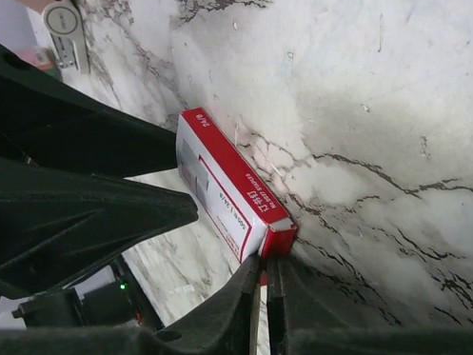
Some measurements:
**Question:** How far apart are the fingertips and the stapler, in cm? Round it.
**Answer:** The distance separating the stapler from the fingertips is 26 centimetres.

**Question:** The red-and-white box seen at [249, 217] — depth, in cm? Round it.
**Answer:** The depth of the red-and-white box is 14 centimetres.

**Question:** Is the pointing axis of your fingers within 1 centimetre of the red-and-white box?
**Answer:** no

